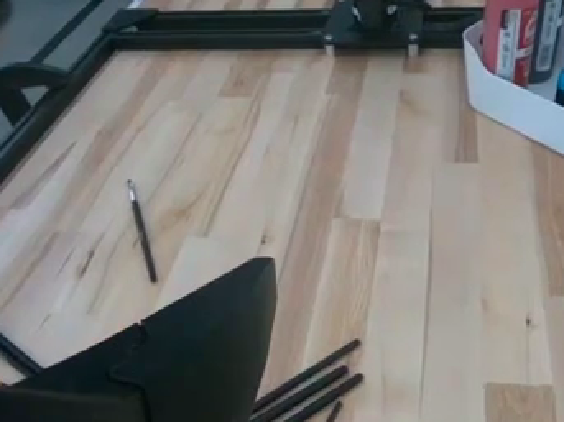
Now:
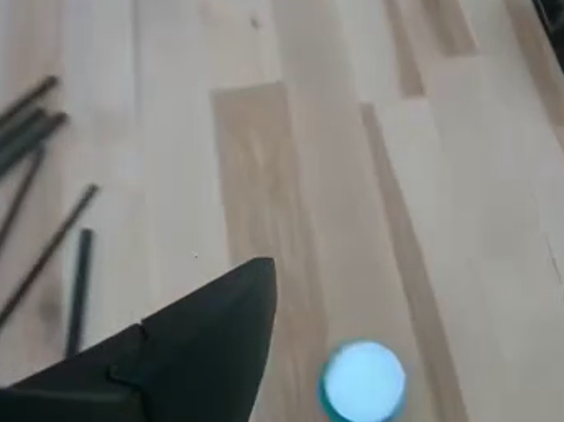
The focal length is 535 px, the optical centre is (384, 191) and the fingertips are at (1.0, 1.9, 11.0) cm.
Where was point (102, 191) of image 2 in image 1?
out of view
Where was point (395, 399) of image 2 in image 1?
out of view
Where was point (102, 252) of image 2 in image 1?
out of view
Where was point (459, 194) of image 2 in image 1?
out of view
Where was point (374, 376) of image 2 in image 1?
out of view
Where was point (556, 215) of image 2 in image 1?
out of view
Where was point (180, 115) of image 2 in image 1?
[456, 401]
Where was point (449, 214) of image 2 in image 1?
out of view
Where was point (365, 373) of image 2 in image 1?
out of view
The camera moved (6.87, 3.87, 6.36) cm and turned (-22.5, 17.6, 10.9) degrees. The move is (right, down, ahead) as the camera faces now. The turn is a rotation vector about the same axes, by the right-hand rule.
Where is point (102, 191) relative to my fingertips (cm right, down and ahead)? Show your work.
In image 1: out of view, so can't triangulate
Depth ≈ 30.3 cm
Right of the camera = (x - centre x) × depth / focal length = (102 - 384) × 30.3 / 535 = -16.0 cm
Down from the camera = (y - centre y) × depth / focal length = (191 - 191) × 30.3 / 535 = 0.0 cm
Offset = (right, down, depth) - fingertips = (-16.0, 0.0, 30.3) - (1.0, 1.9, 11.0) = (-17.0, -1.9, 19.3) cm
Would closing now pinch that exact spot? no
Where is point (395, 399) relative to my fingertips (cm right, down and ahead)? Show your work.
In image 1: out of view, so can't triangulate
Depth ≈ 18.2 cm
Right of the camera = (x - centre x) × depth / focal length = (395 - 384) × 18.2 / 535 = 0.4 cm
Down from the camera = (y - centre y) × depth / focal length = (399 - 191) × 18.2 / 535 = 7.1 cm
Offset = (right, down, depth) - fingertips = (0.4, 7.1, 18.2) - (1.0, 1.9, 11.0) = (-0.6, 5.2, 7.2) cm
Would closing now pinch that exact spot? no
